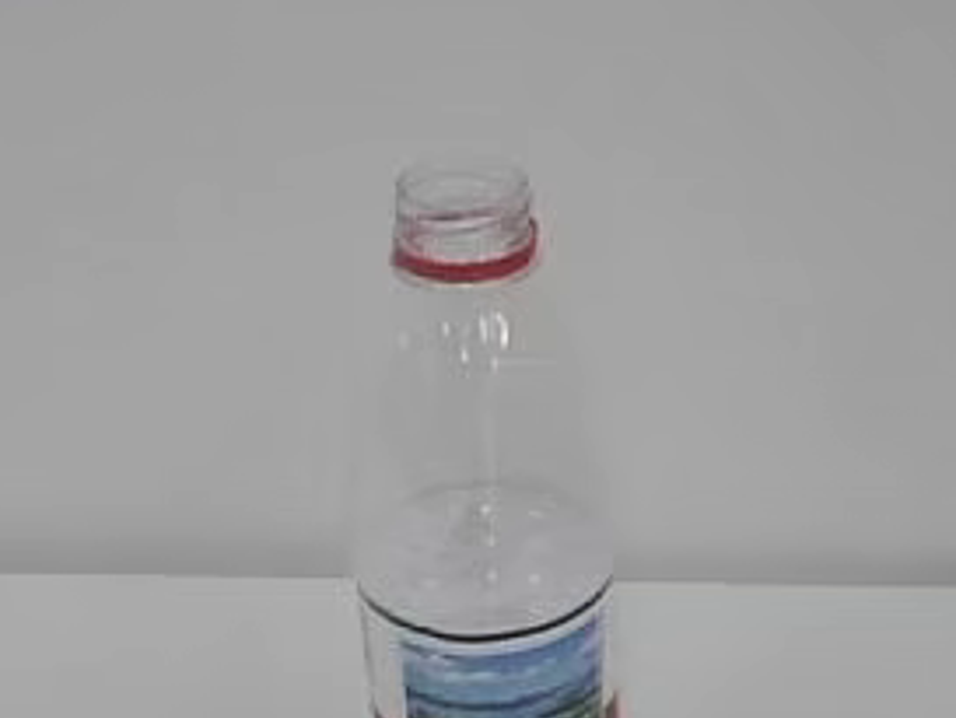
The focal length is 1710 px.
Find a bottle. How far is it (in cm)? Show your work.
Pixel: (481, 551)
Endpoints: (359, 585), (611, 572)
Apparent size = sqrt((611 - 359)^2 + (585 - 572)^2) = 252 px
Actual size: about 5.8 cm
Depth = focal length * actual size / apparent size = 1710 * 5.8 / 252 = 39.4 cm
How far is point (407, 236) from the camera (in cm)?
36.2
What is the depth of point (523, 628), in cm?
38.4
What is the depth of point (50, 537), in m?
0.647
